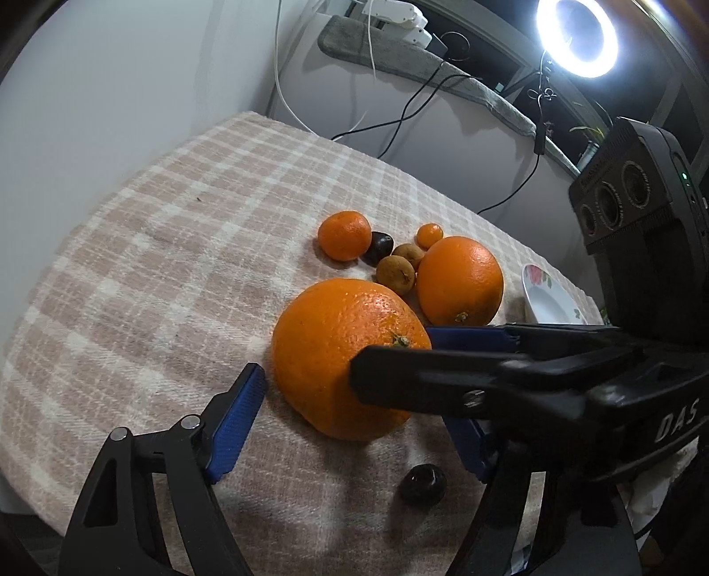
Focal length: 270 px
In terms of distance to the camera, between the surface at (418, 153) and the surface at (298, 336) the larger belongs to the surface at (418, 153).
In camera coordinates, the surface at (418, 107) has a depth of 39.9cm.
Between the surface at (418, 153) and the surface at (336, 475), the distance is 52.9cm.
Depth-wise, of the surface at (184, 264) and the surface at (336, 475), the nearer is the surface at (336, 475).
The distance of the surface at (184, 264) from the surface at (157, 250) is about 2.3cm.
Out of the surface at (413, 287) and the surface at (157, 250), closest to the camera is the surface at (157, 250).
